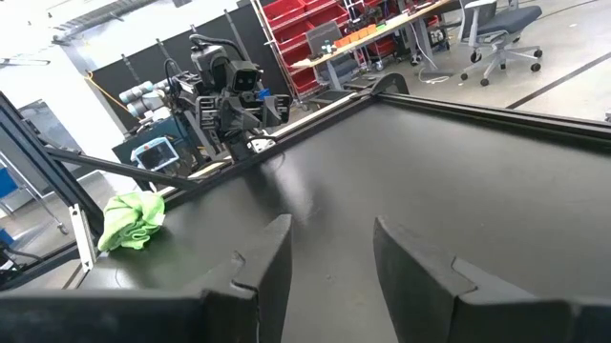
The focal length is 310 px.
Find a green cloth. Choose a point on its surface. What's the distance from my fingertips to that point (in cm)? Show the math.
Where the fingertips would meet: pixel (336, 225), depth ≈ 10.9 cm
Green cloth: pixel (135, 215), depth ≈ 61.4 cm
Ahead = object depth − fingertip depth = 61.4 − 10.9 = 50.5 cm
Right of the fingertips ≈ -35.2 cm
Down from the fingertips ≈ 6.7 cm
Distance = √(ahead² + right² + down²) = √(50.5² + (-35.2)² + 6.7²) = 61.9 cm
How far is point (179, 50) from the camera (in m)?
3.553
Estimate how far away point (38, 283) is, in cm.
70.1
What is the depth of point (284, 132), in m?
0.813
